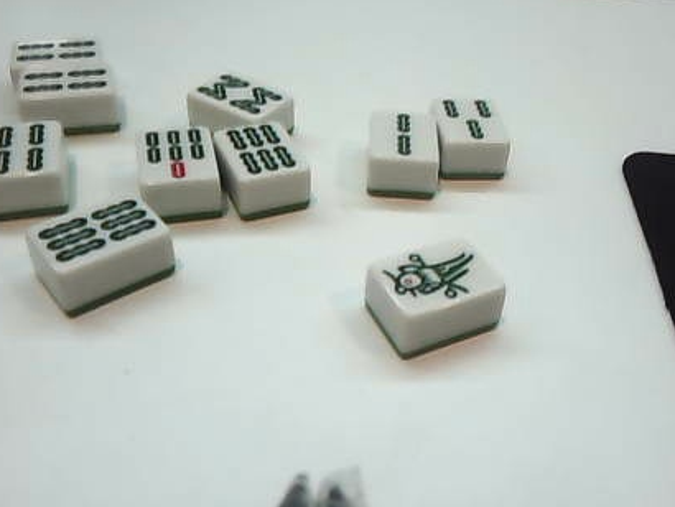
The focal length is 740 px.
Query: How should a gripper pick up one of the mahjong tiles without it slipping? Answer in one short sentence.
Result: Grip it squarely on two opposite sides with gentle, even pressure, then lift straight up.
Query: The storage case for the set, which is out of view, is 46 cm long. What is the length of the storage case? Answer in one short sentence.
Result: The storage case is 46 cm long.
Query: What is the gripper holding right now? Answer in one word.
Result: Nothing
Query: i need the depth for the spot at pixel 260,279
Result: That's 11.9 in.
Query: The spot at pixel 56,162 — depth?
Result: 12.6 in or so.
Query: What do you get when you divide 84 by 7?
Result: It equals 12
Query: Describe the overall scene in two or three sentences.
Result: Several white mahjong tiles with green bases lie spread out on a plain white surface. Most have green stick-like markings on their faces. A dark object sits at the right edge, and the blurry tips of a gripper show at the bottom.
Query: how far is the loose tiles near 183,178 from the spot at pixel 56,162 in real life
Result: The distance is about 2.1 in.
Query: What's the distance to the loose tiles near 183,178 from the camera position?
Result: Around 12.4 in.
